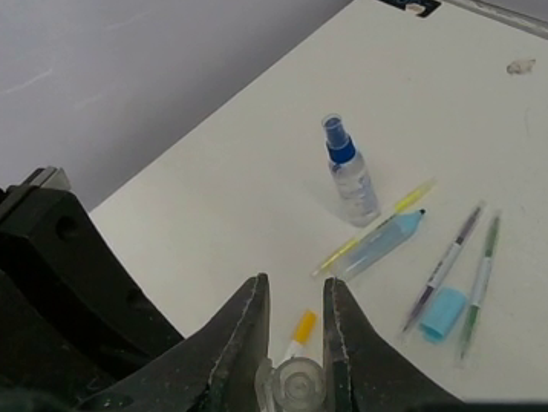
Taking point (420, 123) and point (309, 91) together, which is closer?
point (420, 123)

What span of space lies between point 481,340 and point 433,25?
0.41 metres

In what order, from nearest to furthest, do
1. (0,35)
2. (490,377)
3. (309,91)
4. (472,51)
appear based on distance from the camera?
(490,377)
(0,35)
(472,51)
(309,91)

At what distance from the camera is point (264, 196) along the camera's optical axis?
2.110 feet

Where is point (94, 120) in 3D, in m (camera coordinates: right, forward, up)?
(-0.208, 0.721, 0.100)

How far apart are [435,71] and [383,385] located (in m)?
0.64

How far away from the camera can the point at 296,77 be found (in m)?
0.74

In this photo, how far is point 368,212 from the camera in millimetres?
564

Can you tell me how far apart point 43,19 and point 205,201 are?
0.811 feet

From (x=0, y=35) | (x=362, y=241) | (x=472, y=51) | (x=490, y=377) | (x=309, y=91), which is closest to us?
(x=490, y=377)

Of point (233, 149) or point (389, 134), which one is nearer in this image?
point (389, 134)

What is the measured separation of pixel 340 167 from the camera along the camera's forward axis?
20.38 inches

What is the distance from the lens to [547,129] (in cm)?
57.2

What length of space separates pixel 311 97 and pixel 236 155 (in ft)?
0.37

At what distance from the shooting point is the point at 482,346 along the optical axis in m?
0.47

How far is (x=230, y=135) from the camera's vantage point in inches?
28.39

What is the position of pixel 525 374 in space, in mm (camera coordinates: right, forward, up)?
(193, 441, -129)

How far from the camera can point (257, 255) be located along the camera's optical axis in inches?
23.58

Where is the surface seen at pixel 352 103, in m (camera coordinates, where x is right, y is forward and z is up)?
(0.091, 0.685, 0.117)

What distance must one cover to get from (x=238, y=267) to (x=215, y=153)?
6.61 inches

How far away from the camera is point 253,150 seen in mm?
691

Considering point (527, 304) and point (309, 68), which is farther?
point (309, 68)

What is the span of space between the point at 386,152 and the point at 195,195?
21.7 centimetres
